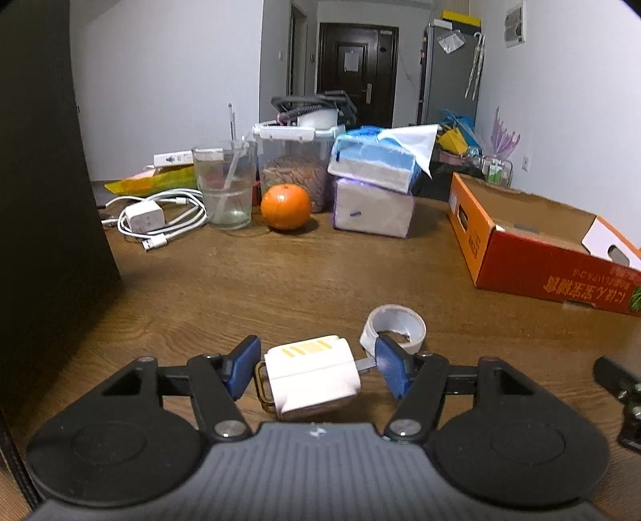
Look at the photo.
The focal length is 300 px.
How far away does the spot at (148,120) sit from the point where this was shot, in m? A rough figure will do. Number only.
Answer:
2.46
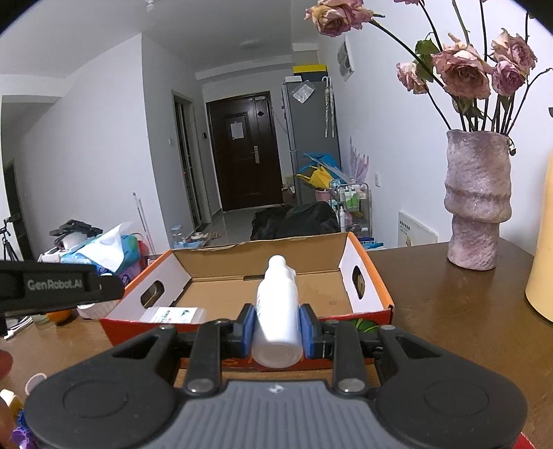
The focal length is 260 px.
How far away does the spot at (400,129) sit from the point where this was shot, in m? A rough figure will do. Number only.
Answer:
1.14
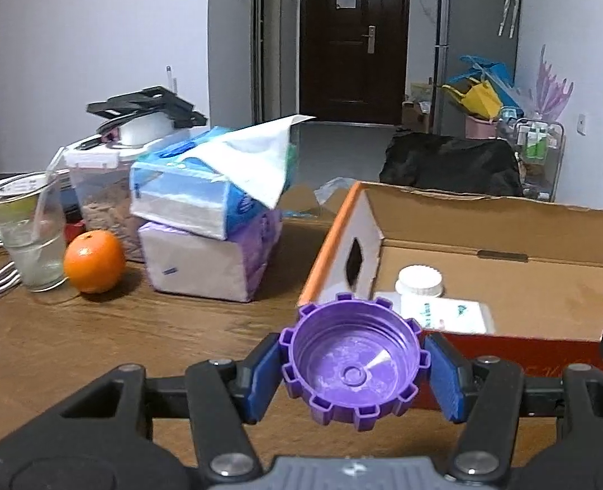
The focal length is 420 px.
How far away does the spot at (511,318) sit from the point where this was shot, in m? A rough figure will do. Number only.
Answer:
0.33
